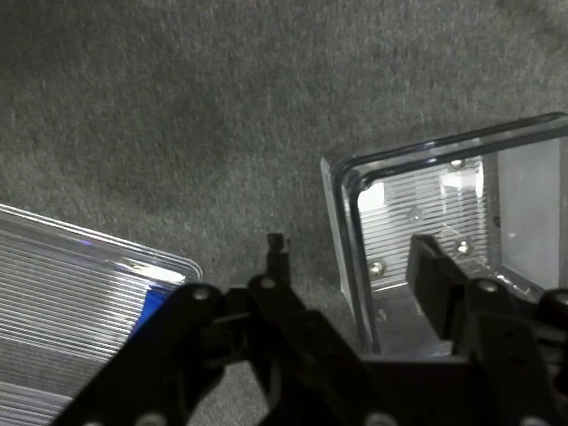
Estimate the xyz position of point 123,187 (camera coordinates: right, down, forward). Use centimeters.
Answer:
(-9.1, -1.4, 24.5)

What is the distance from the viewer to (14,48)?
0.716 ft

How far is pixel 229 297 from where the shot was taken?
126mm

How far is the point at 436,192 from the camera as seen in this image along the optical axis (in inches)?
10.51

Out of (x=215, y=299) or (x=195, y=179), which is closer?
(x=215, y=299)

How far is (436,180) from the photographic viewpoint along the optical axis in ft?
0.868

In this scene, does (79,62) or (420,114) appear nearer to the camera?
(79,62)

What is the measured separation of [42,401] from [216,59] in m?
0.242

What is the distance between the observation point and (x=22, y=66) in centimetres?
22.1

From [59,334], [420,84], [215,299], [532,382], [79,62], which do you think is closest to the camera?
[532,382]

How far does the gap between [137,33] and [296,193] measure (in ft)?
0.396

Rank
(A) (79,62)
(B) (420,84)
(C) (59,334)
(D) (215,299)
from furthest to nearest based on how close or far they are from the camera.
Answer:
1. (C) (59,334)
2. (B) (420,84)
3. (A) (79,62)
4. (D) (215,299)

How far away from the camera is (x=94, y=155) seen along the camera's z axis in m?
0.238

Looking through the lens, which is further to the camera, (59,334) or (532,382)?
(59,334)

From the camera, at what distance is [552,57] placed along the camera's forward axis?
0.249 meters

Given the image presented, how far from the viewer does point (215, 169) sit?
24.8 cm

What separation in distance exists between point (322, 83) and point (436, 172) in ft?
0.289

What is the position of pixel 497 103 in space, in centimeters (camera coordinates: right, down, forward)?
(12.4, -6.3, 25.4)

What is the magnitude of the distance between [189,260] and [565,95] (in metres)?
0.242

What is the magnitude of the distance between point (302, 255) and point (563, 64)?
186 millimetres

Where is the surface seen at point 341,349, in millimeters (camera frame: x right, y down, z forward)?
(12, 28, 90)

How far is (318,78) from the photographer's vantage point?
0.785ft

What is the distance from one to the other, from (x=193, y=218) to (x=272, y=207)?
0.047m
